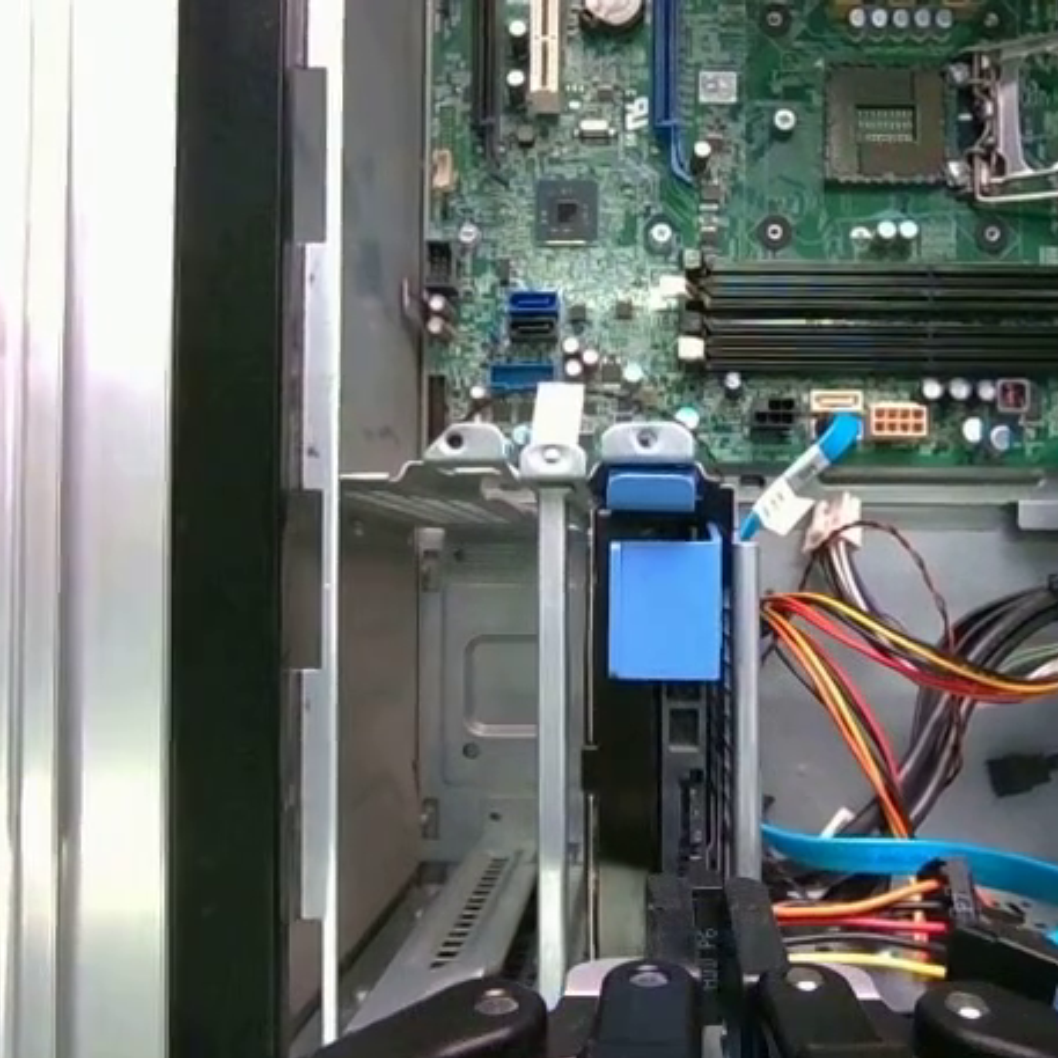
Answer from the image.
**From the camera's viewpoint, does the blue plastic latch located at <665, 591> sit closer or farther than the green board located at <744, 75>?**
closer

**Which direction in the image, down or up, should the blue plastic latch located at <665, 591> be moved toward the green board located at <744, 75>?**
up

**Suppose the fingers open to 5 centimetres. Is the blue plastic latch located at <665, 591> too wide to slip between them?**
no

